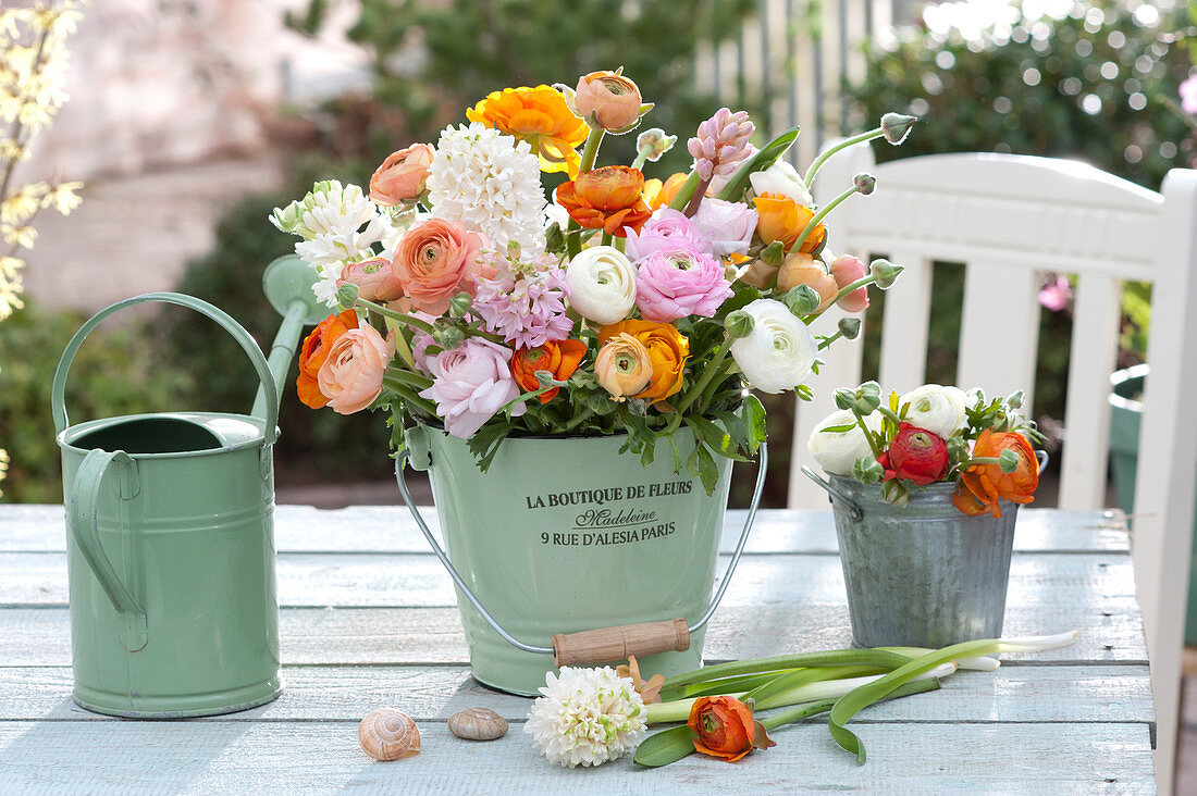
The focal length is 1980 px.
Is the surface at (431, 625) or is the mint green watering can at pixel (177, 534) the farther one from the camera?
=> The surface at (431, 625)
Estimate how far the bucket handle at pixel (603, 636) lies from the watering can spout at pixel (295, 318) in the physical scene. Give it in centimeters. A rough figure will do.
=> 32 centimeters
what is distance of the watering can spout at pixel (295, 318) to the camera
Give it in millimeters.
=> 1351 millimeters
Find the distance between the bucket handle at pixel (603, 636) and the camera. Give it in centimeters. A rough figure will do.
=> 121 centimeters
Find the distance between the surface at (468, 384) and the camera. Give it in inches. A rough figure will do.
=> 45 inches
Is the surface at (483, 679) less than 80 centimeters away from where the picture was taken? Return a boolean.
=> False
